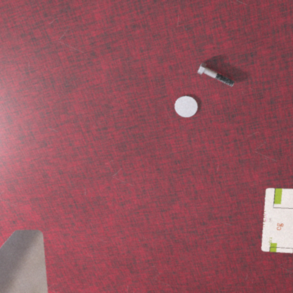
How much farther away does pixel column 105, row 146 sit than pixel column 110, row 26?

6.0 cm.

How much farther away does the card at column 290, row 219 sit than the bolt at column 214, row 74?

6.6 cm.

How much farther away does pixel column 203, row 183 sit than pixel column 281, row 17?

9.0 cm.

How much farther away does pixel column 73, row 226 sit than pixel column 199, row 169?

6.9 cm.

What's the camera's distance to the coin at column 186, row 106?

37.8 cm.

